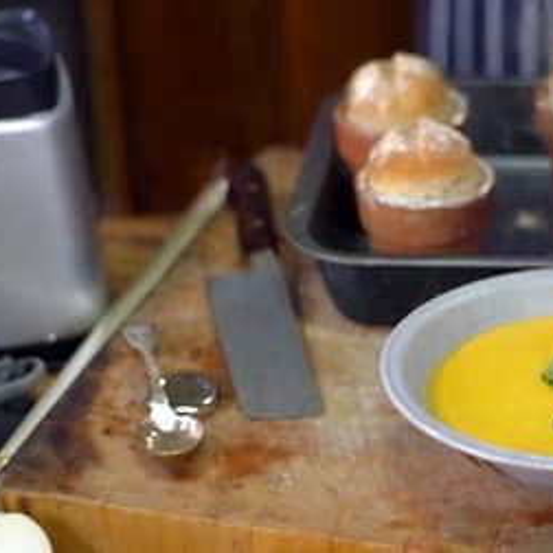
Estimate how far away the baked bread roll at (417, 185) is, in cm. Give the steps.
Edge pixels: (355, 183), (495, 183)
Actual size across the line of sight ~ 8.5 cm
Size in pixels = 495 - 355 = 140 px
Focal length ~ 1890 px
Distance = focal length * actual size / size in pixels = 1890 * 8.5 / 140 = 114.8 cm
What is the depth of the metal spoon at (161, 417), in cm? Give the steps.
Edge pixels: (124, 328), (188, 452)
Actual size across the line of sight ~ 7.7 cm
Size in pixels = sqrt((188 - 124)**2 + (452 - 328)**2) = 140 px
Distance = focal length * actual size / size in pixels = 1890 * 7.7 / 140 = 104.0 cm
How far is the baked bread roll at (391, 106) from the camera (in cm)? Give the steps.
Edge pixels: (338, 151), (465, 96)
Actual size across the line of sight ~ 9.1 cm
Size in pixels = sqrt((465 - 338)**2 + (151 - 96)**2) = 138 px
Distance = focal length * actual size / size in pixels = 1890 * 9.1 / 138 = 124.6 cm
